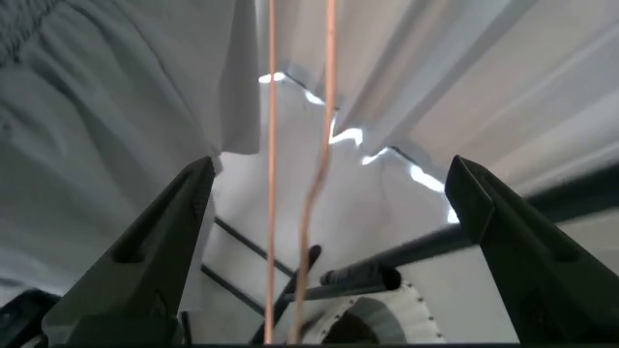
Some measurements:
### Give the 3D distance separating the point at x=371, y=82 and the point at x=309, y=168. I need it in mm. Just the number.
390

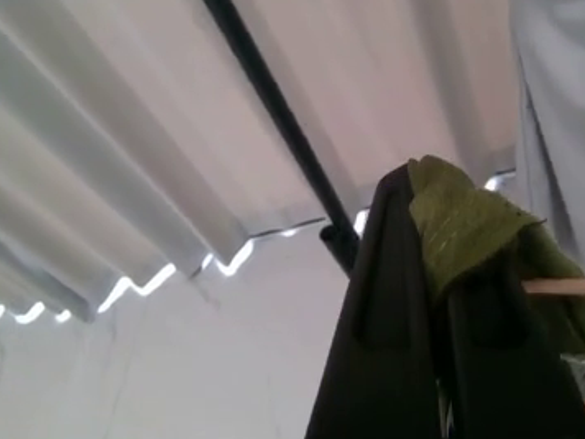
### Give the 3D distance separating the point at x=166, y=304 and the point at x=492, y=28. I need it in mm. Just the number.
1251

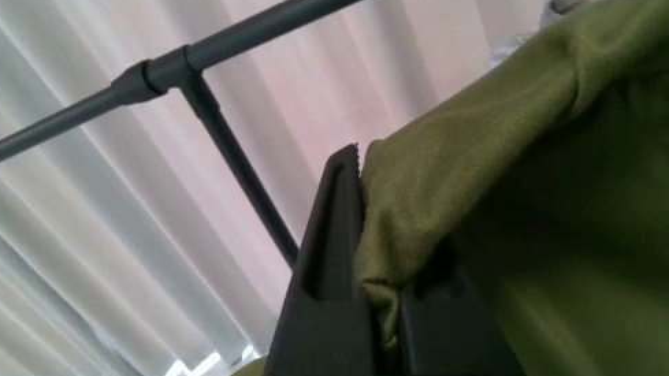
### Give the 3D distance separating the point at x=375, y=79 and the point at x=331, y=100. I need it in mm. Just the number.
123

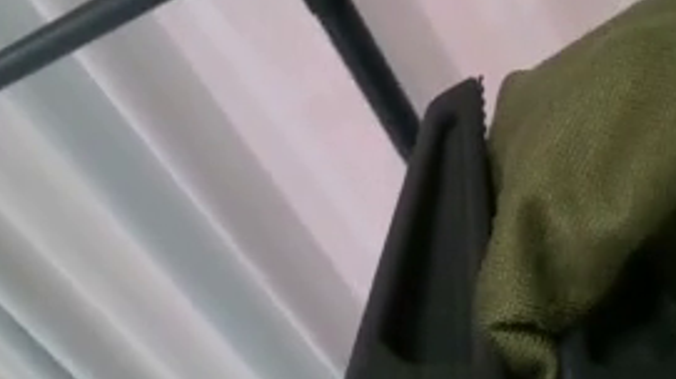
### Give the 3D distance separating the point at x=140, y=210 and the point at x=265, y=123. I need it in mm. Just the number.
286

